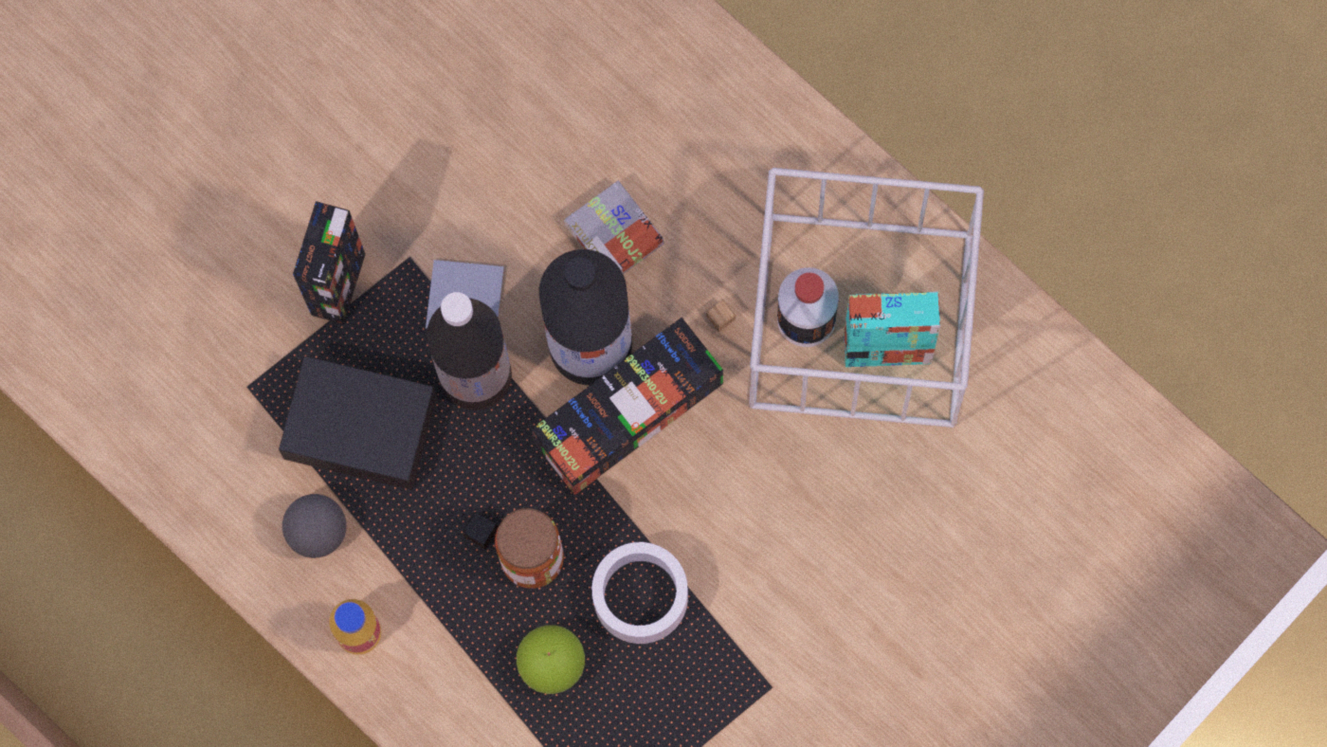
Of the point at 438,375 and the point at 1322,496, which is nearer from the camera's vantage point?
the point at 438,375

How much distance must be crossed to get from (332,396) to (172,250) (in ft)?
0.832

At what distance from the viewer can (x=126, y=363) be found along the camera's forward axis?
157.90 inches

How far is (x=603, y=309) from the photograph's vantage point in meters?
3.753

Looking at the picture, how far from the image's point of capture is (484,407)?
13.070 feet

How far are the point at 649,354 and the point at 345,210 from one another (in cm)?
34.9

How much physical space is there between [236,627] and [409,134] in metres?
0.789

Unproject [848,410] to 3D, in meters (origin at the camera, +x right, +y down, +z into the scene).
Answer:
(0.194, 0.039, 3.981)

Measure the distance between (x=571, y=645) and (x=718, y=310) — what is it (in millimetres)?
393

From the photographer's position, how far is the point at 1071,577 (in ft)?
12.943

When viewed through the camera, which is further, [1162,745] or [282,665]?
[282,665]

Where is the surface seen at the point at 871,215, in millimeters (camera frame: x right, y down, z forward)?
(218, -165, 3976)

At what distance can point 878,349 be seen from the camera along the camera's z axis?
392.0cm

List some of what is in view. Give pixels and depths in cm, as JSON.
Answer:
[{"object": "box", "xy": [891, 329], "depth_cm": 383.5}, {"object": "cube", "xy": [480, 530], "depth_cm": 393.6}]

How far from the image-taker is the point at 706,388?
3951 mm

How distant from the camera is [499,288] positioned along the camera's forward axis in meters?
4.016

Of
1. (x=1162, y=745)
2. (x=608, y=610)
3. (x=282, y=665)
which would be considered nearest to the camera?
(x=1162, y=745)

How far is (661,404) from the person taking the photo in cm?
391.8
